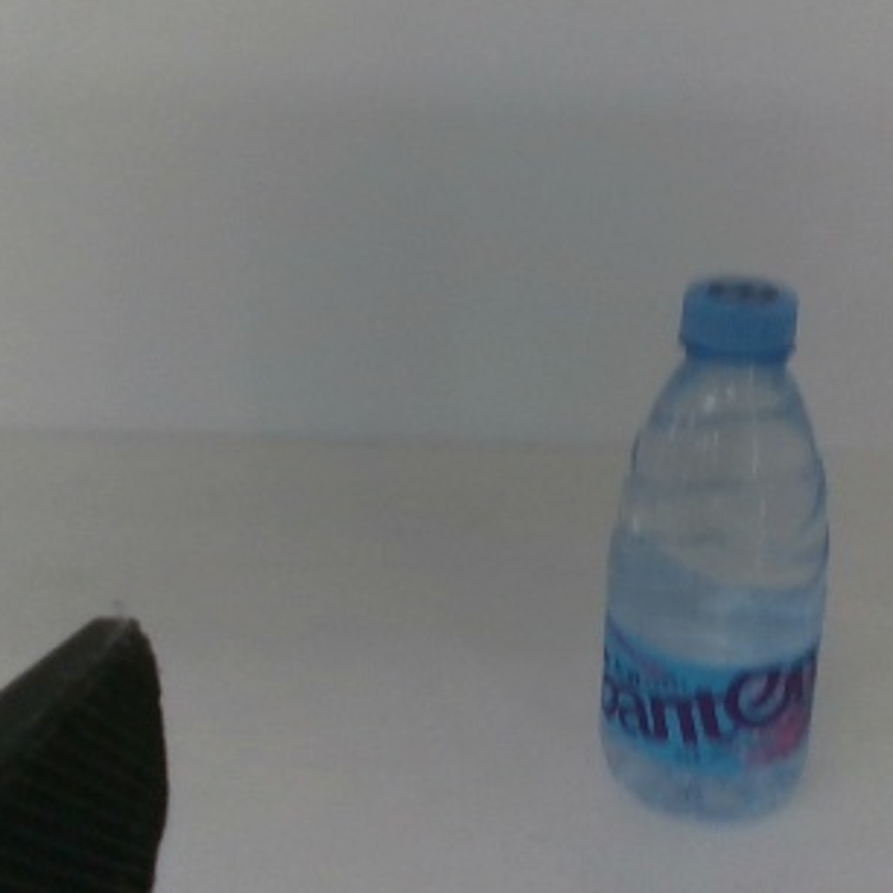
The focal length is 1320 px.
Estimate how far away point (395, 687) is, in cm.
47.1
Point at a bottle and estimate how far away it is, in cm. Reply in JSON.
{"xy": [719, 532], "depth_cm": 37.1}
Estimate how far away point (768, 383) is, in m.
0.364
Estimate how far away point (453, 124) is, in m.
0.606
